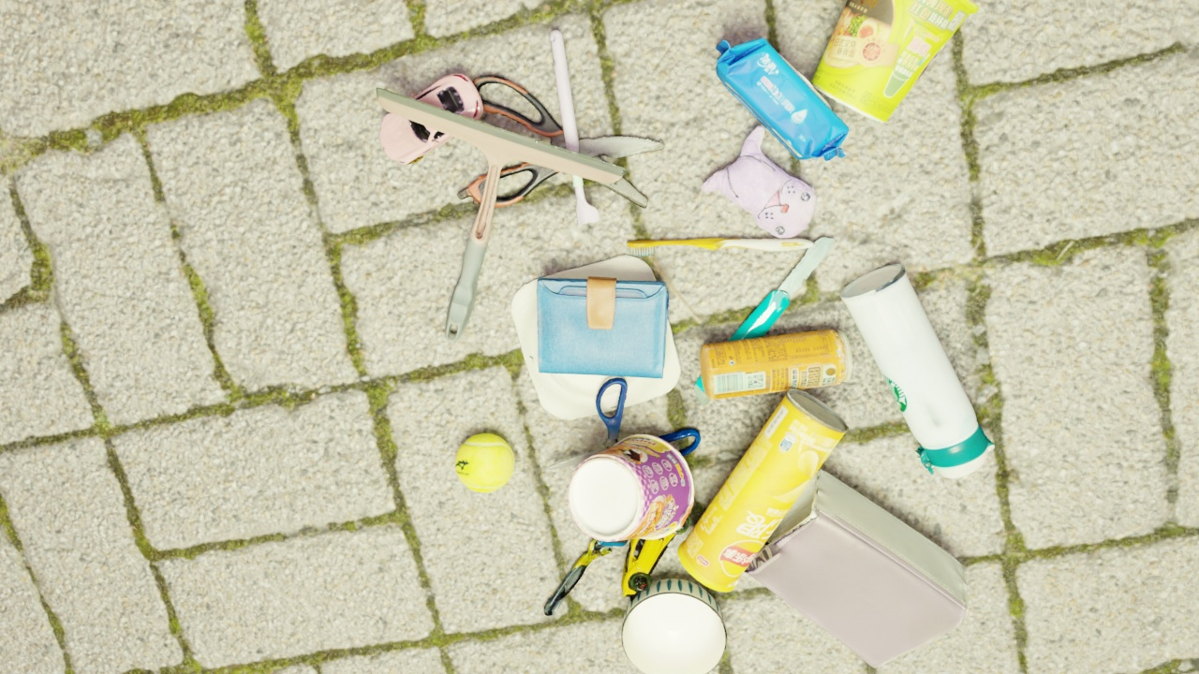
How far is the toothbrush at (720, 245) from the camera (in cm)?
88.0
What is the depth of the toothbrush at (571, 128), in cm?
85.1
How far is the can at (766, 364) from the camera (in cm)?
87.8
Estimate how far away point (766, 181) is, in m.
0.832
